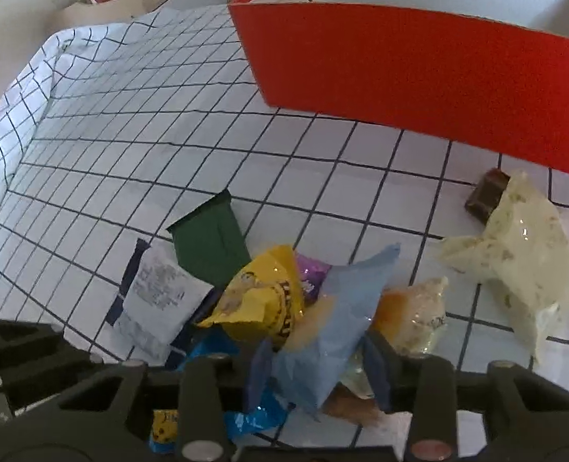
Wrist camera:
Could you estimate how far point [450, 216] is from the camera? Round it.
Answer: About 23 cm.
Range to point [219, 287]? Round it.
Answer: About 23 cm.
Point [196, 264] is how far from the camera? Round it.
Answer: About 25 cm.
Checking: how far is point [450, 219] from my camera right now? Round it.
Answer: About 22 cm.
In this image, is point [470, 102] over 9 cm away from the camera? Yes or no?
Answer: Yes.
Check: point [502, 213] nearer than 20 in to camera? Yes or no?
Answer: Yes.
